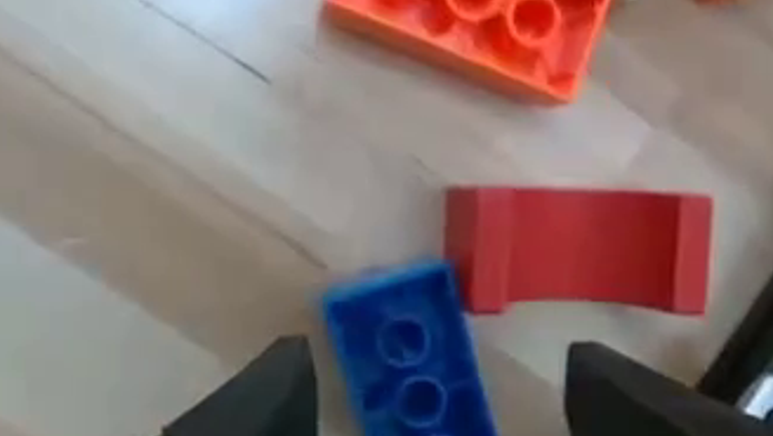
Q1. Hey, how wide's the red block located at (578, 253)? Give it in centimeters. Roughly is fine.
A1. Probably around 3 cm.

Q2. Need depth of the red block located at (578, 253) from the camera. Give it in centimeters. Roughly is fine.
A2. The depth is 19 cm.

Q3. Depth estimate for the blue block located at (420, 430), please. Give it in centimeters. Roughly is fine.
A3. 19 cm.

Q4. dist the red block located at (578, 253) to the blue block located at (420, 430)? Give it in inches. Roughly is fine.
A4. 2 in

